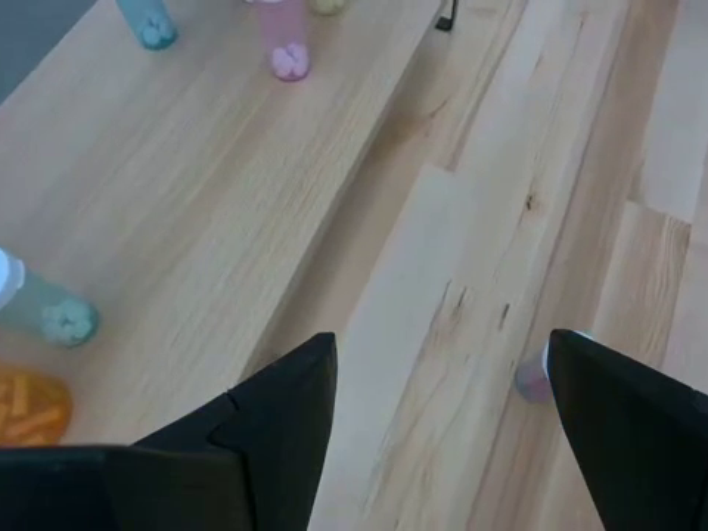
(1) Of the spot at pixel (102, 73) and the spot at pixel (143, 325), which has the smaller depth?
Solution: spot at pixel (143, 325)
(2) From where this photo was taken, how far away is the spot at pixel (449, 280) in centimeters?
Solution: 28.0
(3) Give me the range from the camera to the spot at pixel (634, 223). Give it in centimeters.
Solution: 28.9
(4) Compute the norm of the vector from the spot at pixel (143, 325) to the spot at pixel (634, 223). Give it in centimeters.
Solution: 28.8
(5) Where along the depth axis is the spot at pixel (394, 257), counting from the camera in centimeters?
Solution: 28.8
